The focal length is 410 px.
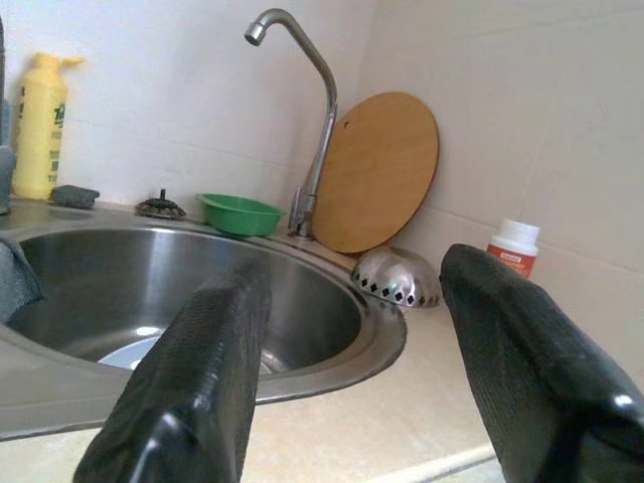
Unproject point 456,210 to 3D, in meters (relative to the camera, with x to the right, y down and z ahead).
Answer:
(0.185, -0.033, 0.561)

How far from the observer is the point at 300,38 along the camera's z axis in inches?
22.64

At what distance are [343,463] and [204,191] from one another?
57.6cm

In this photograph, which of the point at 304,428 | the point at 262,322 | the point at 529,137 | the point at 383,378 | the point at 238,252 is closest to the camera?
the point at 262,322

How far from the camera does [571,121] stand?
451mm

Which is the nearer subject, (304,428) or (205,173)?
(304,428)

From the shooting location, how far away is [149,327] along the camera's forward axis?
0.557m

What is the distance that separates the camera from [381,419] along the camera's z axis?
248mm

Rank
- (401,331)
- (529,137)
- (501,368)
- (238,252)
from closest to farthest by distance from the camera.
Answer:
(501,368)
(401,331)
(529,137)
(238,252)

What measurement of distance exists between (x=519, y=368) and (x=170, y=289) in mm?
568

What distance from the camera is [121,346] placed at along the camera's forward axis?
51.7 cm

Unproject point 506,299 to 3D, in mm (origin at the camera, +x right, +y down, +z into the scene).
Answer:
(33, 11, 72)

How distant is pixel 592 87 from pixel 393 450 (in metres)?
0.432

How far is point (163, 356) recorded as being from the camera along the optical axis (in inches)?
2.38

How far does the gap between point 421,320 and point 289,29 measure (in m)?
0.420

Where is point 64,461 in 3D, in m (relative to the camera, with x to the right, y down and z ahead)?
(-0.104, 0.091, 0.163)

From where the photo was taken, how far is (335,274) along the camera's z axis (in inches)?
21.75

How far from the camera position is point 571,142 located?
44.8 cm

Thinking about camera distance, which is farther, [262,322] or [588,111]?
[588,111]

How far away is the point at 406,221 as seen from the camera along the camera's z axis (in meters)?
0.594

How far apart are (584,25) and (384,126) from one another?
0.994 ft

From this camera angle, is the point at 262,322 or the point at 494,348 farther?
the point at 262,322

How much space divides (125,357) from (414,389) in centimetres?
32.6
